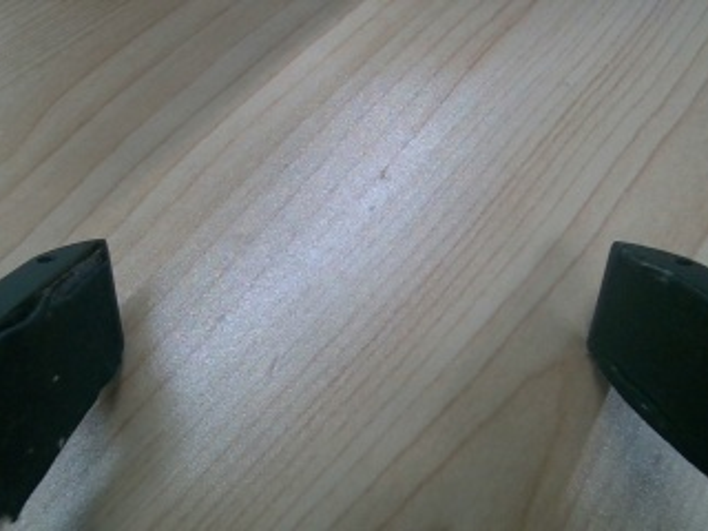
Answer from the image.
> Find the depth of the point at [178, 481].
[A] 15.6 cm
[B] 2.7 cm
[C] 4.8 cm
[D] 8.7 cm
[D]
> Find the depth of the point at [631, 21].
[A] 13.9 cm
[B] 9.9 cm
[A]
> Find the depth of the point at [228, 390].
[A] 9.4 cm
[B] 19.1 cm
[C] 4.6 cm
[A]
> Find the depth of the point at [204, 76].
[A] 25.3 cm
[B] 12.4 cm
[B]
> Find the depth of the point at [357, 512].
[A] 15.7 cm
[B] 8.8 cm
[B]
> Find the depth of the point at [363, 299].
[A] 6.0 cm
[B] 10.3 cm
[B]
